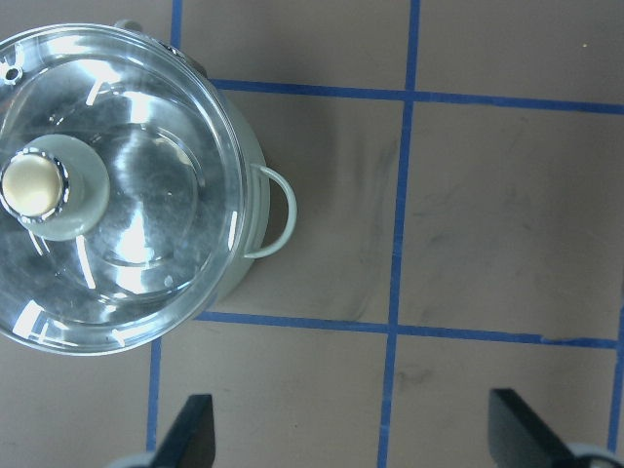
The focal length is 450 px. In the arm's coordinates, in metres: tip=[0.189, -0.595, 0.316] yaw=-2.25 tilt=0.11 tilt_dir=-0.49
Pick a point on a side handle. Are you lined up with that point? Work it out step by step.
Side handle: at (292, 209)
Spot straight below the gripper: (333, 295)
Error right in the image ≈ -0.033 m
Error up in the image ≈ 0.082 m
Image right, in the arm's axes = (cos(yaw), sin(yaw)) = (cos(-2.25), sin(-2.25)) = (-0.628, -0.778)
Image up, in the arm's axes = (-sin(yaw), cos(yaw)) = (0.778, -0.628)
Move = error right × image right + error up × image up = -0.033 × (-0.628, -0.778) + 0.082 × (0.778, -0.628) = (0.085, -0.026) m
Target = tip + move = (0.189, -0.595) + (0.085, -0.026) = (0.274, -0.621) m
Length of the move = √(0.085² + (-0.026)²) = 0.089 m
Lined up (within 0.02 m)? 0.089 ≥ 0.02, so no
